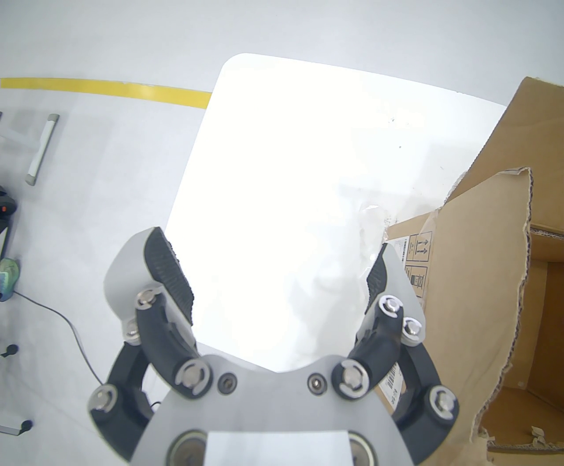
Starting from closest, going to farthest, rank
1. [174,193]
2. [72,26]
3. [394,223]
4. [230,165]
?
1. [394,223]
2. [230,165]
3. [174,193]
4. [72,26]

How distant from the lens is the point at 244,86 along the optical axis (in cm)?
43.2

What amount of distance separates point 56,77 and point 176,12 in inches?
37.25

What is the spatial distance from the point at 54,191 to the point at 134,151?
585 millimetres

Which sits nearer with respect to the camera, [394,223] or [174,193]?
[394,223]

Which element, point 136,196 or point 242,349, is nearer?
point 242,349

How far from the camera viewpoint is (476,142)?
0.361 meters

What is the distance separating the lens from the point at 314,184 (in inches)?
15.52

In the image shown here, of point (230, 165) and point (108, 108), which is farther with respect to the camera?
point (108, 108)

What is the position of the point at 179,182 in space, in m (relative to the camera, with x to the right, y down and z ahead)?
(-0.499, -0.277, 1.100)

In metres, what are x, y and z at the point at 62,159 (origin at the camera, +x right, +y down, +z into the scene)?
(-1.298, -0.465, 1.202)

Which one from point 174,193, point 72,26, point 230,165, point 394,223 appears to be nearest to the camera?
point 394,223

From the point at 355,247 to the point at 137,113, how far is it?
1427 mm

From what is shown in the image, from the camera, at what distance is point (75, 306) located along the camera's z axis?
1.098m

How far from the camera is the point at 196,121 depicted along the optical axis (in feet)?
3.680

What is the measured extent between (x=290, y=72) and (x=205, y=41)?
46.26 inches

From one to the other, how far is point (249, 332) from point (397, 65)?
4.619 ft

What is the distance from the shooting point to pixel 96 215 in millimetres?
1138

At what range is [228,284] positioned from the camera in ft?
1.293

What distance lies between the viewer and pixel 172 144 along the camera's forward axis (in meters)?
1.125

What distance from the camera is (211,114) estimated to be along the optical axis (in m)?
0.436

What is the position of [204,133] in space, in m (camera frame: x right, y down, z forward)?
(-0.146, -0.213, 0.433)

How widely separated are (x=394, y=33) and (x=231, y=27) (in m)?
0.909
